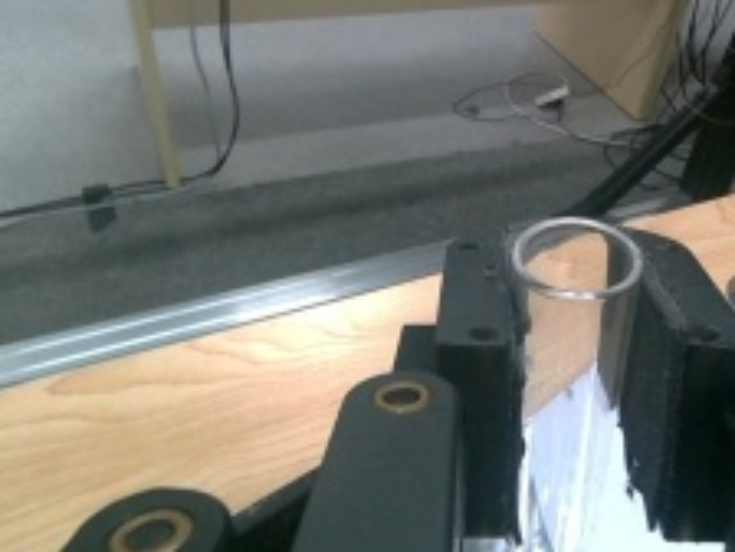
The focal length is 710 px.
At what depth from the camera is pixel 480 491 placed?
84mm

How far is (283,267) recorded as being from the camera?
1.381 meters

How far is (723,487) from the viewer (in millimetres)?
78

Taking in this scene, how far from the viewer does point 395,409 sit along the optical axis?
0.072 m

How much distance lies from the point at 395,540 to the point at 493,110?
6.134ft

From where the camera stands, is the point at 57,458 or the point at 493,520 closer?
the point at 493,520

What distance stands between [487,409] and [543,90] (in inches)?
77.65

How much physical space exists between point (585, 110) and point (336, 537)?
1.925 metres

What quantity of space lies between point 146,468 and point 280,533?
23.1 centimetres

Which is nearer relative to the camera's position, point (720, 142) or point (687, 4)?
point (720, 142)

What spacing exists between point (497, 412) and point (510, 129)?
5.777ft

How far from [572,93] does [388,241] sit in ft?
2.675

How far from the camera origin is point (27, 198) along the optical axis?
1.527 meters

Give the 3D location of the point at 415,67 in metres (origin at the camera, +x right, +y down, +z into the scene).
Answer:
(0.140, -0.585, 2.006)

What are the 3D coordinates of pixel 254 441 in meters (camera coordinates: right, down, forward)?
(-0.043, 0.066, 0.294)

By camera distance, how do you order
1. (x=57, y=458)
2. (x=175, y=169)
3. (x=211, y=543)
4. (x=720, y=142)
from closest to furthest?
1. (x=211, y=543)
2. (x=57, y=458)
3. (x=720, y=142)
4. (x=175, y=169)

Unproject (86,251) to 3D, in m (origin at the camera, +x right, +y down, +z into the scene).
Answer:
(-0.505, -0.045, 1.414)

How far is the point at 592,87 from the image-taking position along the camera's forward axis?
193.3 cm

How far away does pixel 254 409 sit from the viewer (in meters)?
0.307

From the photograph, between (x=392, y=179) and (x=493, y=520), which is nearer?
(x=493, y=520)

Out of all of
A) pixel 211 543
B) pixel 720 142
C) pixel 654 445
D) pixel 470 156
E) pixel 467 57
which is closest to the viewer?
pixel 211 543

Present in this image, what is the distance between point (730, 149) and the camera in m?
1.361

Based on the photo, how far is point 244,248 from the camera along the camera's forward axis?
4.666 feet
